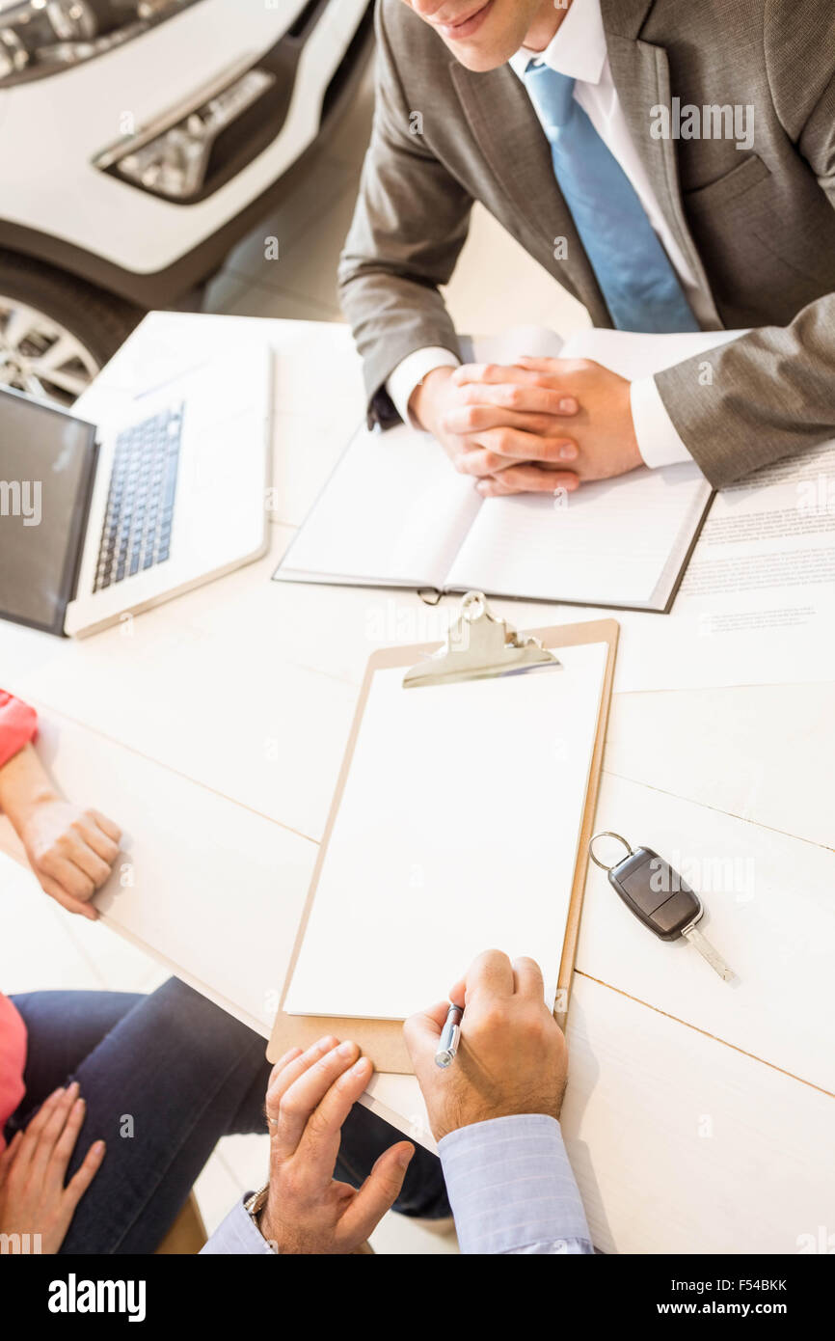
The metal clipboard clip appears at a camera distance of 0.979 metres.
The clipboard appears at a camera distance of 0.990 metres.
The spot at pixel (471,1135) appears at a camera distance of 0.808 metres.
